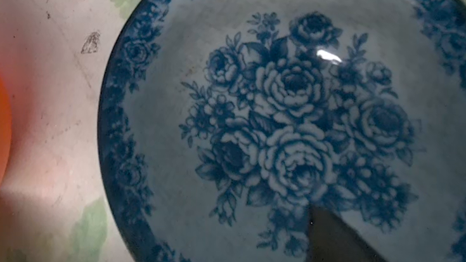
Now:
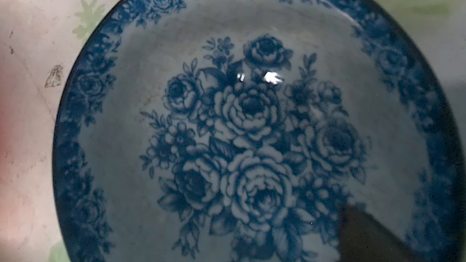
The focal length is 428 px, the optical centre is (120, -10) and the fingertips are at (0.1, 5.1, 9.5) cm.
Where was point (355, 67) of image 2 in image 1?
[411, 49]
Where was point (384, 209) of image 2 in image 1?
[432, 191]
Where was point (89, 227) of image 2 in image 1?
[132, 189]
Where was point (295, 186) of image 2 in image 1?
[335, 164]
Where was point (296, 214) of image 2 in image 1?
[336, 190]
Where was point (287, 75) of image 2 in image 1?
[334, 54]
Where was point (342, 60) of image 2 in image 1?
[396, 41]
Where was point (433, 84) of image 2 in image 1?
out of view
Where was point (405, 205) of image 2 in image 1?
[457, 188]
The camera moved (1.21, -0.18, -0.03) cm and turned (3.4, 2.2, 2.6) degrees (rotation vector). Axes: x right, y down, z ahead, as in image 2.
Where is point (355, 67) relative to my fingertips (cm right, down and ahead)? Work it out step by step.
Match in image 1: (411, 49)
Lens distortion: small
With the camera's turn undone = (411, 49) rotated by (-3.4, -2.2, -2.6) degrees = (393, 61)
Parallax in x = 393 − 355 = 38 px
Pixels from centre = 393 − 120 = 273 px
Depth = (focal length × move right − pixels from centre × move ahead) / parallax = (428 × 1.21 − 273 × (-0.03)) / 38 = (517.88 − (-8.19)) / 38 = 526.07 / 38 = 13.8 cm
Right of the camera ≈ 7.6 cm
Down from the camera ≈ 2.3 cm
Offset = (right, down, depth) − fingertips = (7.6, 2.3, 13.8) − (0.1, 5.1, 9.5) = (7.5, -2.8, 4.3) cm
Between the fingers? no
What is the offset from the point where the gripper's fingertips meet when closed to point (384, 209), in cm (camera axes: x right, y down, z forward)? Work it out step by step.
Match in image 1: (432, 191)
Lens distortion: small
With the camera's turn undone = (432, 191) rotated by (-3.4, -2.2, -2.6) degrees = (425, 203)
Parallax in x = 425 − 384 = 41 px
Pixels from centre = 425 − 120 = 305 px
Depth = (focal length × move right − pixels from centre × move ahead) / parallax = (428 × 1.21 − 305 × (-0.03)) / 41 = (517.88 − (-9.15)) / 41 = 527.03 / 41 = 12.9 cm
Right of the camera ≈ 8.0 cm
Down from the camera ≈ 6.1 cm
Offset = (right, down, depth) − fingertips = (8.0, 6.1, 12.9) − (0.1, 5.1, 9.5) = (7.9, 1.0, 3.4) cm
Between the fingers? no
